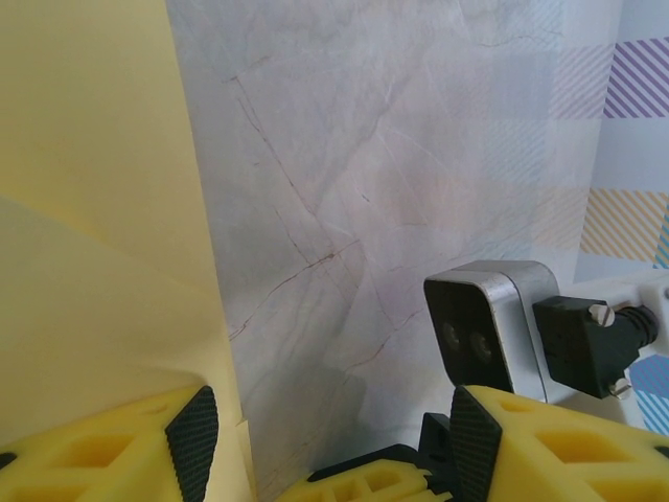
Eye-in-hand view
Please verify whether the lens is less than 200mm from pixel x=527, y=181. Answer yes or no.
no
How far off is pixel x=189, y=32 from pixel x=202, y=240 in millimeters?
~41mm
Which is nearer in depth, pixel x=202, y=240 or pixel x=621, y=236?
pixel x=202, y=240
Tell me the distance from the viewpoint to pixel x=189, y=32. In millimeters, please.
~79mm
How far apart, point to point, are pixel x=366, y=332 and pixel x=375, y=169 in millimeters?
~58mm
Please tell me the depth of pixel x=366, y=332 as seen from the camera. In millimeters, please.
~150mm
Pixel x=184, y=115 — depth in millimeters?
~82mm
